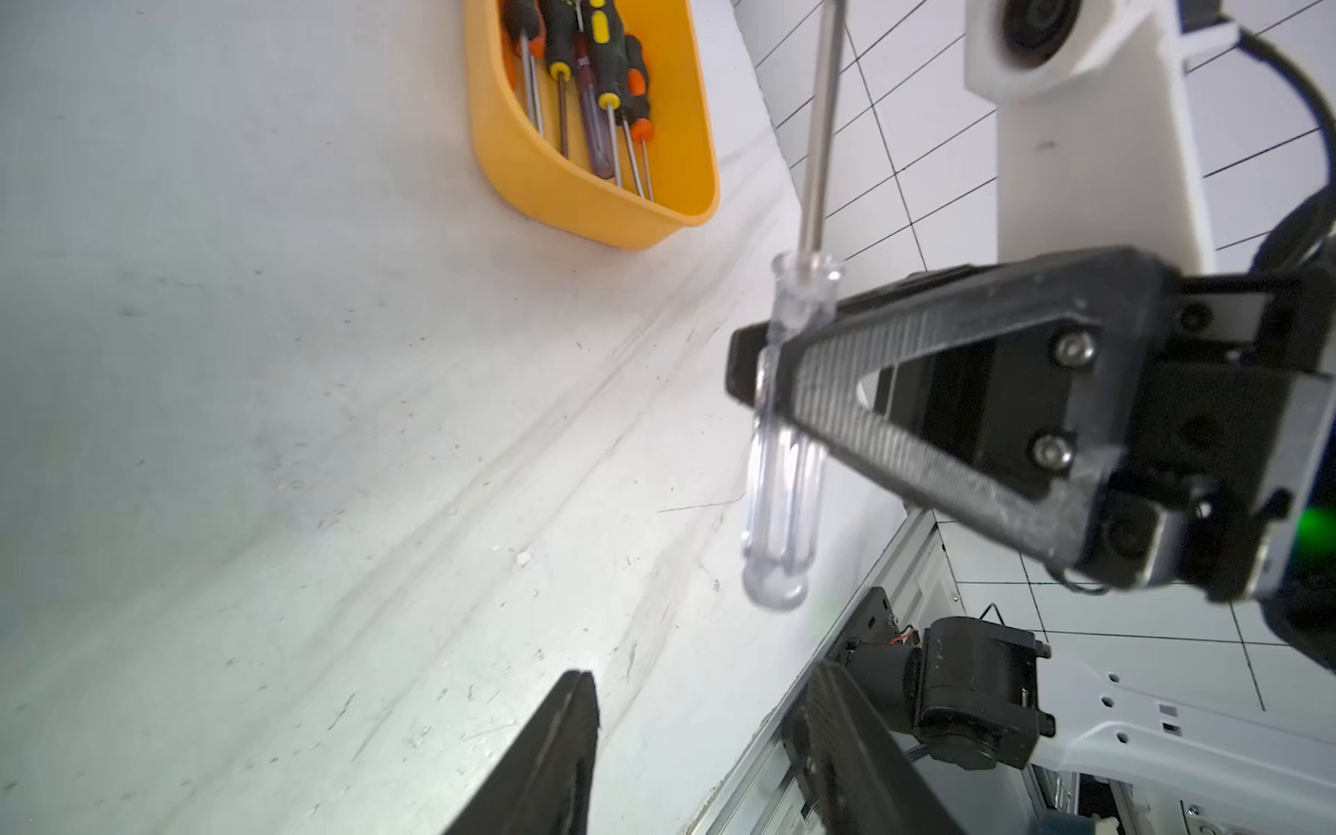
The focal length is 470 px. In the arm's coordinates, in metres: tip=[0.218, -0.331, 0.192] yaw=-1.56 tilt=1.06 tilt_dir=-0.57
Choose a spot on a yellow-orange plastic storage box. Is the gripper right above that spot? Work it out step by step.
Yellow-orange plastic storage box: at (593, 209)
Going straight down, the gripper lands at: (687, 683)
Gap right in the picture ≈ 0.044 m (measured parallel to the ground, though from here the point appears left of the landing spot)
Gap up in the picture ≈ 0.225 m
Picture right, in the arm's axes = (cos(yaw), sin(yaw)) = (cos(-1.56), sin(-1.56)) = (0.011, -1.000)
Picture up, in the arm's axes = (-sin(yaw), cos(yaw)) = (1.000, 0.011)
Move = gap right × picture right + gap up × picture up = 0.044 × (0.011, -1.000) + 0.225 × (1.000, 0.011) = (0.225, -0.042) m
Target = tip + move = (0.218, -0.331) + (0.225, -0.042) = (0.443, -0.373) m
Length of the move = √(0.225² + (-0.042)²) = 0.229 m
Lined up (within 0.02 m)? 0.229 ≥ 0.02, so no
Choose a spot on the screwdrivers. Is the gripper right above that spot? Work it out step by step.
Screwdrivers: at (604, 80)
Going straight down, the gripper lands at: (687, 683)
Gap right in the picture ≈ 0.048 m (measured parallel to the ground, though from here the point appears left of the landing spot)
Gap up in the picture ≈ 0.336 m
Picture right, in the arm's axes = (cos(yaw), sin(yaw)) = (cos(-1.56), sin(-1.56)) = (0.011, -1.000)
Picture up, in the arm's axes = (-sin(yaw), cos(yaw)) = (1.000, 0.011)
Move = gap right × picture right + gap up × picture up = 0.048 × (0.011, -1.000) + 0.336 × (1.000, 0.011) = (0.337, -0.044) m
Target = tip + move = (0.218, -0.331) + (0.337, -0.044) = (0.555, -0.375) m
Length of the move = √(0.337² + (-0.044)²) = 0.340 m
Lined up (within 0.02 m)? 0.340 ≥ 0.02, so no
